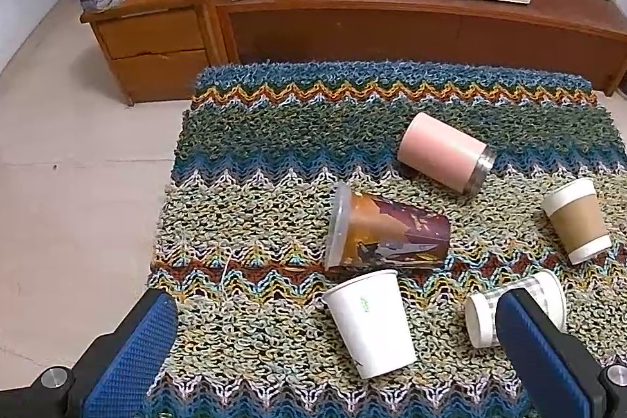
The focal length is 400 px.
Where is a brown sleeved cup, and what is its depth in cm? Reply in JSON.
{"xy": [577, 221], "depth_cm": 37.2}
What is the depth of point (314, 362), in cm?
35.2
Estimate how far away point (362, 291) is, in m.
0.323
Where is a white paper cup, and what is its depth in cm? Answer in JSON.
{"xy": [372, 324], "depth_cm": 31.5}
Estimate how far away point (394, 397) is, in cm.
33.2
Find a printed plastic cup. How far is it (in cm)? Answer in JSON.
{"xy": [386, 231], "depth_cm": 35.7}
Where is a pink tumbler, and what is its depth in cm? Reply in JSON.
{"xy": [444, 152], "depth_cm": 42.4}
